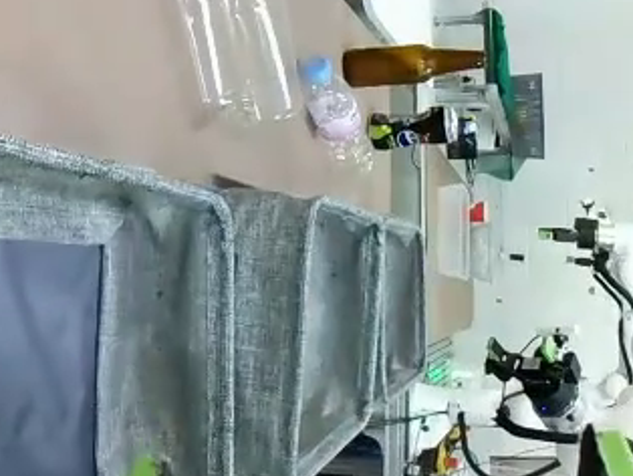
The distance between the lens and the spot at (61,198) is 39.9 cm.
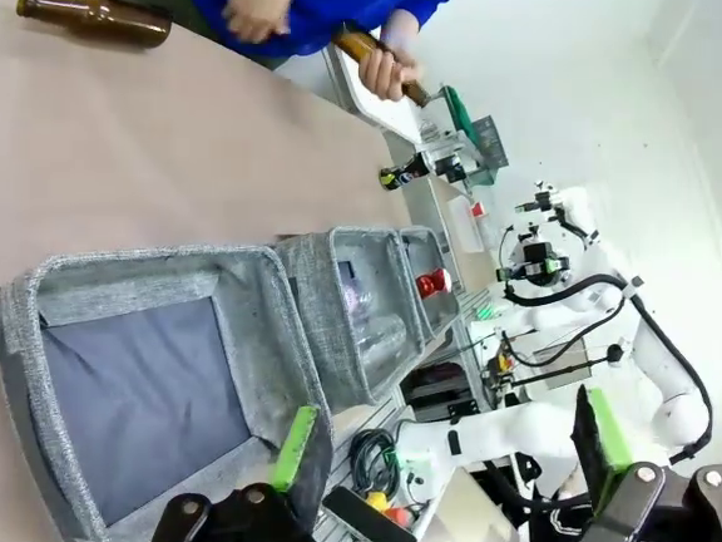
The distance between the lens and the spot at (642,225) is 300.3 cm.
